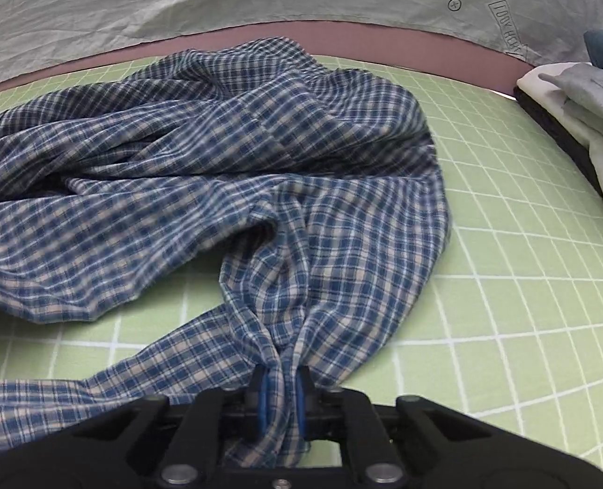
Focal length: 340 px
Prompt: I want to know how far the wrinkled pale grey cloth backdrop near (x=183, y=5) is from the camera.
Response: Roughly 39.8 cm

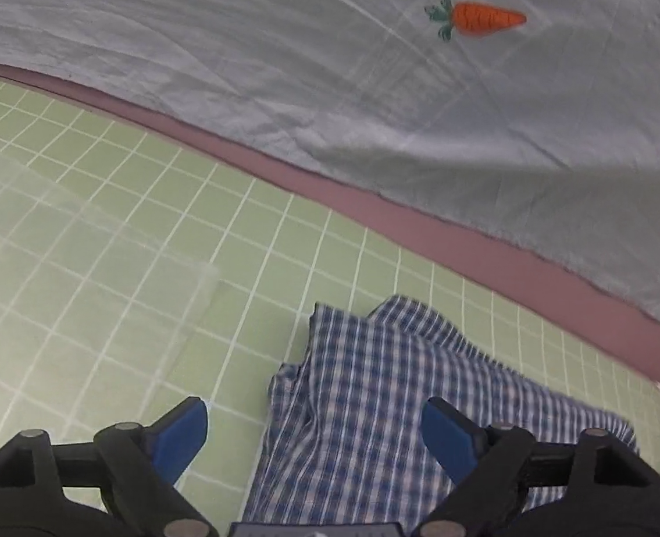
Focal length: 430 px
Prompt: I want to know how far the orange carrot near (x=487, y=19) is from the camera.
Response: Roughly 27.0 cm

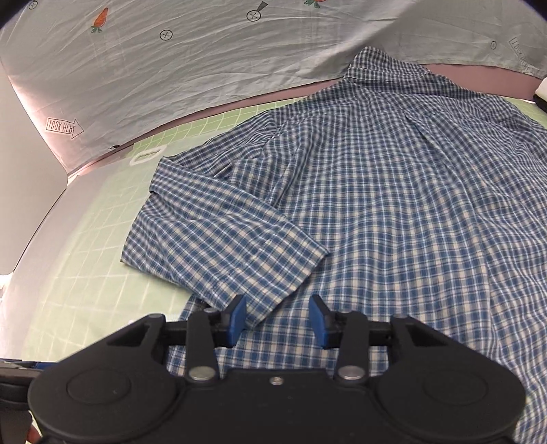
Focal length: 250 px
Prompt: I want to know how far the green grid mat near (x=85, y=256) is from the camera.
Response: Roughly 29.9 cm

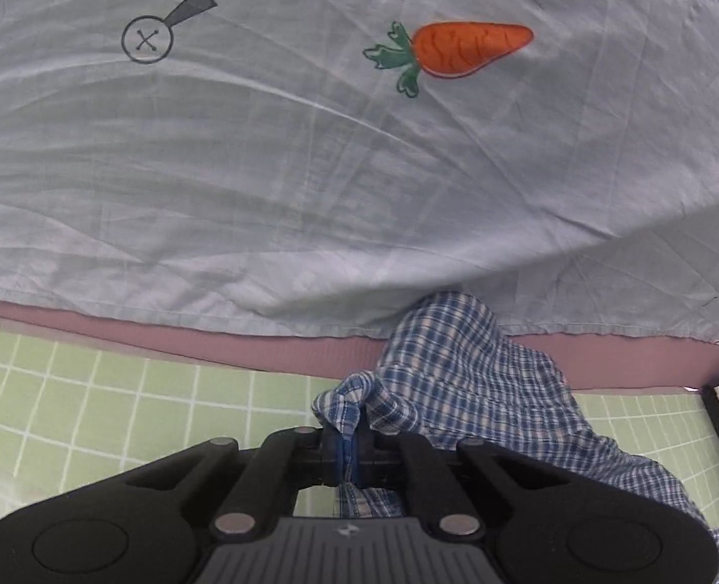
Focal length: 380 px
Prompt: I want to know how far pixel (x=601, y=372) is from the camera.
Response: Roughly 31.2 cm

